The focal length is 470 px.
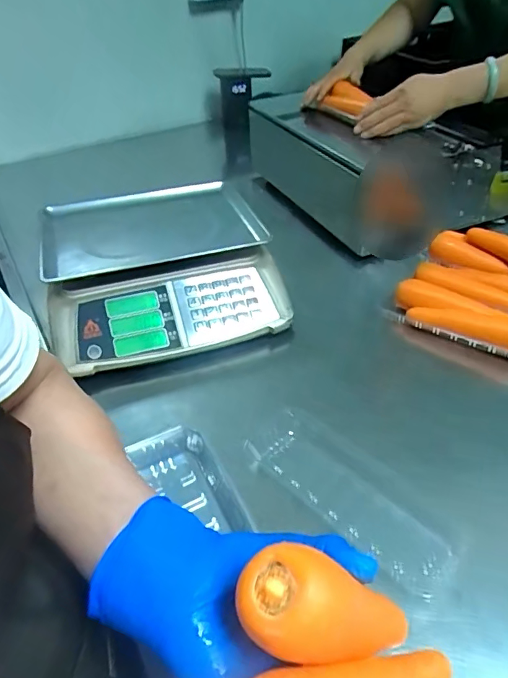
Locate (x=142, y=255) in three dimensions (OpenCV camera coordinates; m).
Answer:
(-0.170, -0.128, 0.718)

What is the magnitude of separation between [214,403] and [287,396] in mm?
96

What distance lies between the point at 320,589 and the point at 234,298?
20.70 inches

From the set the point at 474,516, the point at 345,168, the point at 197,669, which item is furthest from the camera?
the point at 345,168

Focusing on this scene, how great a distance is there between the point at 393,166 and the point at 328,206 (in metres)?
0.28

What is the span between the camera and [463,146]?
79.4 centimetres

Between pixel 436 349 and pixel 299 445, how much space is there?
292 mm

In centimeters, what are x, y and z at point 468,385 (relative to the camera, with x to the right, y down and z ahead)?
(28.8, 6.2, 63.6)

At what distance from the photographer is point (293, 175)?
1074 millimetres

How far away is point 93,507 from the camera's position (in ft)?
0.92

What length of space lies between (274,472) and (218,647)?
12.02 inches

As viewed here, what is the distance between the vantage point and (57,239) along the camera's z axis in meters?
0.71

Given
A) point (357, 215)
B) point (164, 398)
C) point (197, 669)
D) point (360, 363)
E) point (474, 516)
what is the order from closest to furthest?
point (197, 669) → point (474, 516) → point (164, 398) → point (360, 363) → point (357, 215)

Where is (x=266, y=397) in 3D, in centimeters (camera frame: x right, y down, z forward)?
(1.5, 7.5, 60.5)

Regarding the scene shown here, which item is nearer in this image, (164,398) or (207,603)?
(207,603)

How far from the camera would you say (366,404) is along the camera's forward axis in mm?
598

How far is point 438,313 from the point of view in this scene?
696 mm

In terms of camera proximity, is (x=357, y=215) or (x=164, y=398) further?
(x=357, y=215)

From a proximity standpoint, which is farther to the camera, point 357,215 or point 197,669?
point 357,215

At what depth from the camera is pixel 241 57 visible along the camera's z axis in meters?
1.34

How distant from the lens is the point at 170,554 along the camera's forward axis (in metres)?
0.26

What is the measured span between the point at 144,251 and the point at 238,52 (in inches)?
36.51

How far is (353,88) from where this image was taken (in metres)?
0.91
